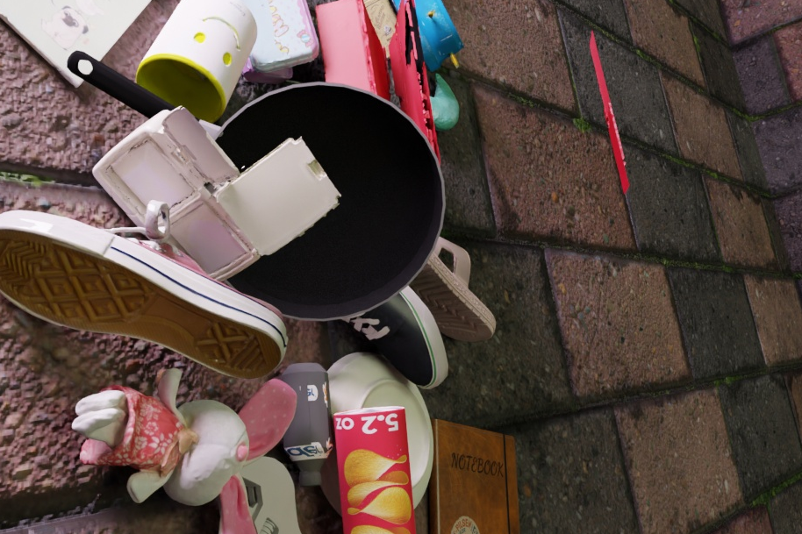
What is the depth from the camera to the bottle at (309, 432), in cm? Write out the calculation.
Edge pixels: (302, 362), (309, 485)
Actual span across the view ≈ 11.5 cm
Span in the image = √((309 − 302)² + (485 − 362)²) = 123 px
Focal length ≈ 810 px
Depth = focal length × actual span / span in the image = 810 × 11.5 / 123 = 75.7 cm
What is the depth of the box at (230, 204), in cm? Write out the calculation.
Edge pixels: (158, 113), (277, 251)
Actual span across the view ≈ 14.2 cm
Span in the image = √((277 − 158)² + (251 − 113)²) = 182 px
Depth = focal length × actual span / span in the image = 810 × 14.2 / 182 = 63.2 cm
